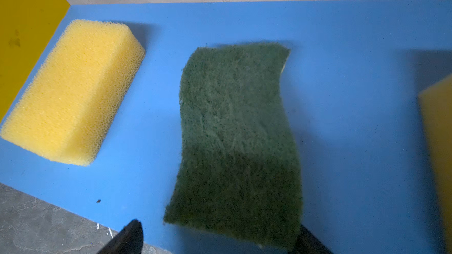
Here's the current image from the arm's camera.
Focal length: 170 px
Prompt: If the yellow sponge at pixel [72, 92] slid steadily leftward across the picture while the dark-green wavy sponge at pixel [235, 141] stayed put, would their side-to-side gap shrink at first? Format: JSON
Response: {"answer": "no"}

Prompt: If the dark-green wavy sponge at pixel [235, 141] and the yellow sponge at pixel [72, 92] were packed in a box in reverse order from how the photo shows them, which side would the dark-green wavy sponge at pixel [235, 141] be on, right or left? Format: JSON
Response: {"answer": "left"}

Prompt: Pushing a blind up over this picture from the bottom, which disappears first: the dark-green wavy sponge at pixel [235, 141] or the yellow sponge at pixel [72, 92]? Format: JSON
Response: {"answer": "the dark-green wavy sponge"}

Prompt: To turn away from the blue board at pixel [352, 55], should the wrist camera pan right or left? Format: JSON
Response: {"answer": "left"}

